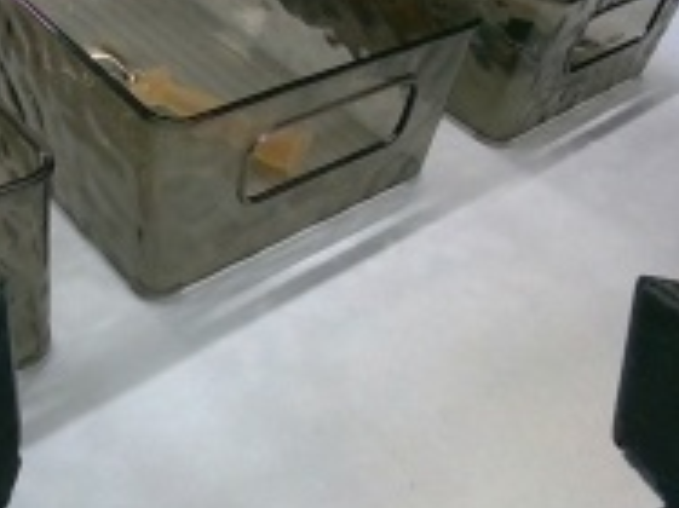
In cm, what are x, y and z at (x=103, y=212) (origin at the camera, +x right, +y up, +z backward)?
(-8.1, 1.4, -26.4)

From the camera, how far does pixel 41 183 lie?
19.4 centimetres

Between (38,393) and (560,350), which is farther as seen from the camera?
(560,350)

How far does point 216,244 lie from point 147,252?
27 mm

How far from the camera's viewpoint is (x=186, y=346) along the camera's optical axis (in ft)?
0.852

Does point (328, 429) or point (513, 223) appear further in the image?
point (513, 223)

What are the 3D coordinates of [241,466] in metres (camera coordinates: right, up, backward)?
(-0.029, -0.063, -0.232)

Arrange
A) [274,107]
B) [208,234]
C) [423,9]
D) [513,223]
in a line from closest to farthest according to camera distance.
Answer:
1. [274,107]
2. [208,234]
3. [423,9]
4. [513,223]

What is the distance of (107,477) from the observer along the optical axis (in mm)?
219

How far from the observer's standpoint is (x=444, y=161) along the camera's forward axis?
37.0 cm

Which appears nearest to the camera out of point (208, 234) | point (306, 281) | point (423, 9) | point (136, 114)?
point (136, 114)

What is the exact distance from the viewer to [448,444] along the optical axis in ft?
0.836

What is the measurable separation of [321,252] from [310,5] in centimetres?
13.1

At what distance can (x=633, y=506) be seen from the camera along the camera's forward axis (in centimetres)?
25.3

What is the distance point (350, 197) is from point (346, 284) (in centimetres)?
4.2

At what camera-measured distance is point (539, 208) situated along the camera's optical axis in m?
0.358

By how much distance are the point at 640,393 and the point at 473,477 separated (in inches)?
6.31

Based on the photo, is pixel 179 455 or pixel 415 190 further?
pixel 415 190

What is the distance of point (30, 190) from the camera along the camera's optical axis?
0.630ft

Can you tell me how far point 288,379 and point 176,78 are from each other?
179mm

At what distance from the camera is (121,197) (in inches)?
9.88

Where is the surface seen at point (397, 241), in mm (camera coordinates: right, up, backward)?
(23, 5, -323)

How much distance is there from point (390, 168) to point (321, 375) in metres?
0.104
